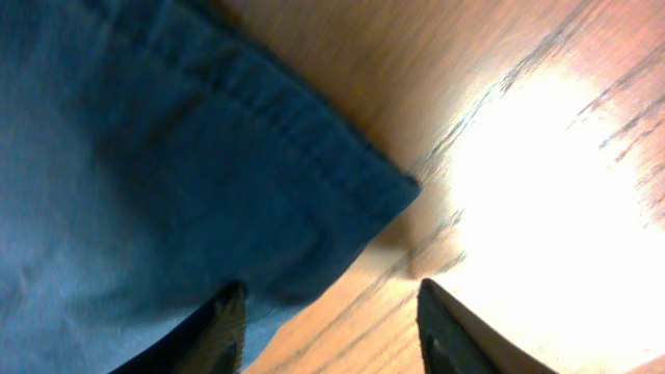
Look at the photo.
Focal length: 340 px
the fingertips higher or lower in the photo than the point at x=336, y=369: higher
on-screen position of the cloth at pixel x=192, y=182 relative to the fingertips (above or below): above
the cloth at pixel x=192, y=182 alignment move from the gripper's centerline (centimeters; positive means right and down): -4.1, -3.0
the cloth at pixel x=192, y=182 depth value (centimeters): 10.0
